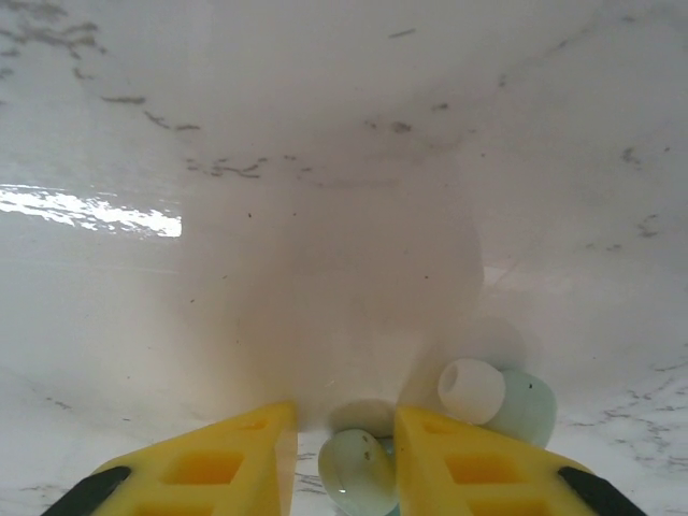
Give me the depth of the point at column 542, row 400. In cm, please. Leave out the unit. 7.9
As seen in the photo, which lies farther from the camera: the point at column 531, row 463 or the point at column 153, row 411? point at column 153, row 411
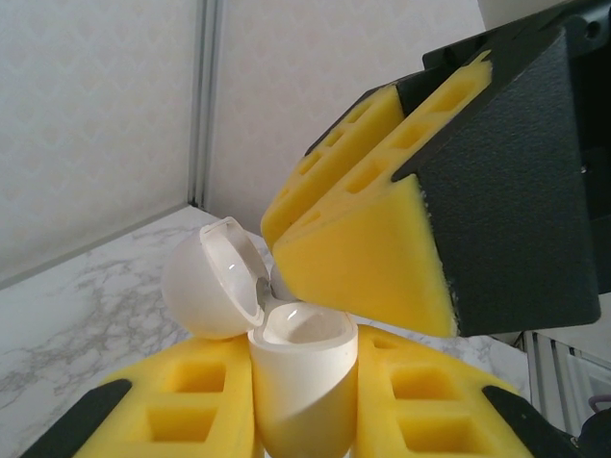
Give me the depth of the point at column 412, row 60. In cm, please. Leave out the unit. 59.9
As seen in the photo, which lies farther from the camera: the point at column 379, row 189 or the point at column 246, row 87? point at column 246, row 87
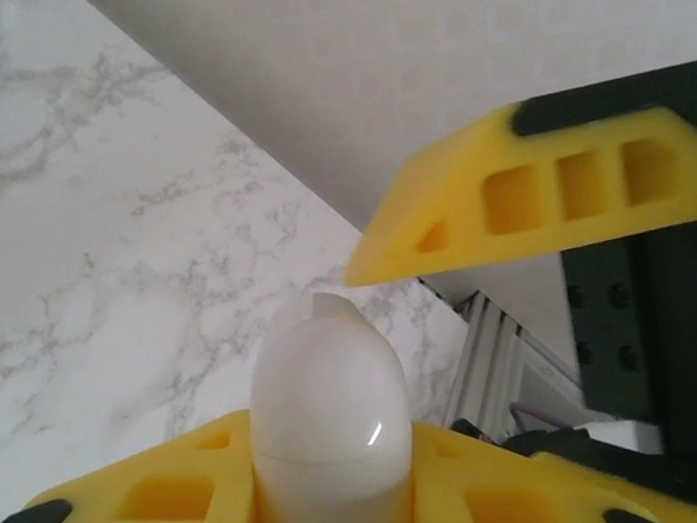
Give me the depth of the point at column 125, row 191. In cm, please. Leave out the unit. 49.3
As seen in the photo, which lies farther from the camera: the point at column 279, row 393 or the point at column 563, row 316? point at column 563, row 316
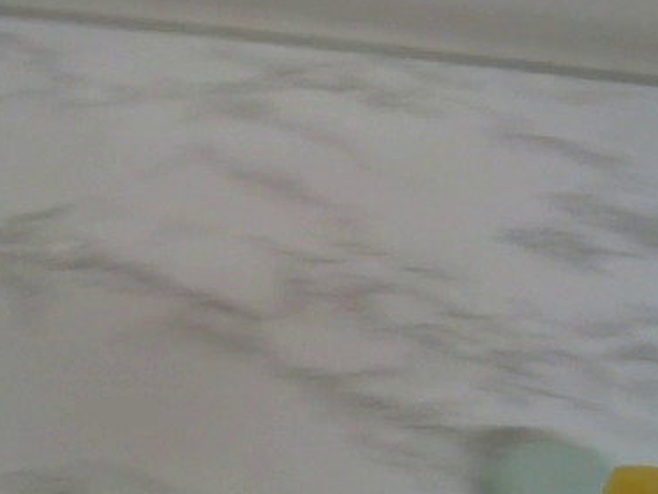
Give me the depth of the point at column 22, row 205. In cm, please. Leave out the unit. 37.0
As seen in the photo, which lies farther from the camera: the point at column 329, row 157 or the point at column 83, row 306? point at column 329, row 157
